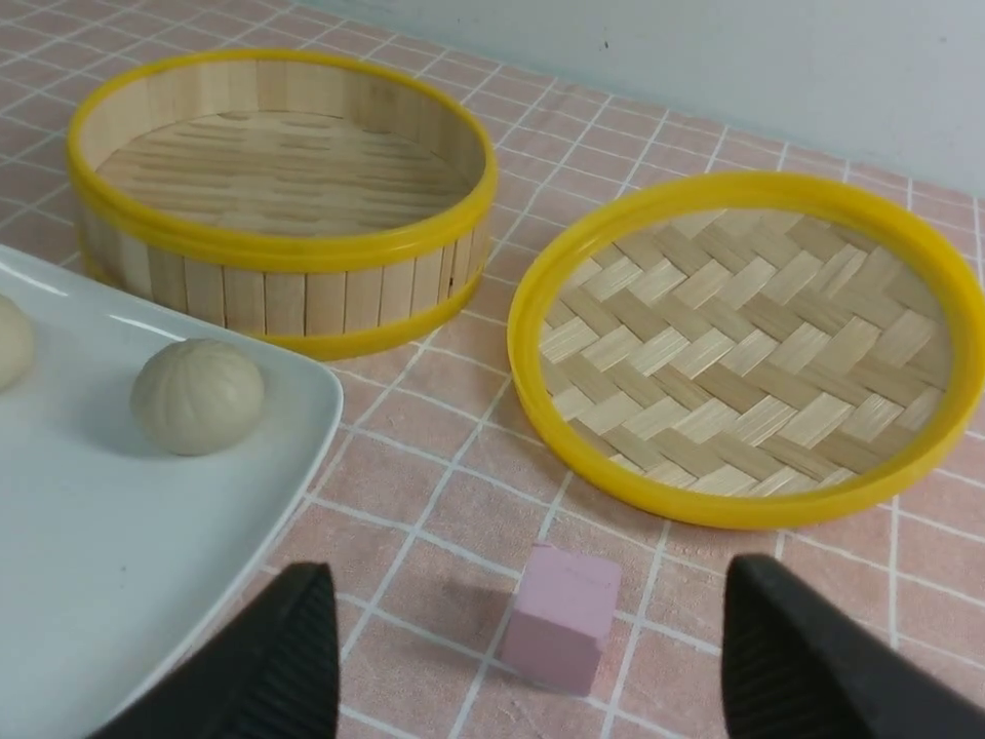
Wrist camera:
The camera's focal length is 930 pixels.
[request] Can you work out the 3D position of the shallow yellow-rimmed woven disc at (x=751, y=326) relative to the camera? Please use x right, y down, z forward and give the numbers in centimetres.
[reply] (13.5, -3.1, 48.3)
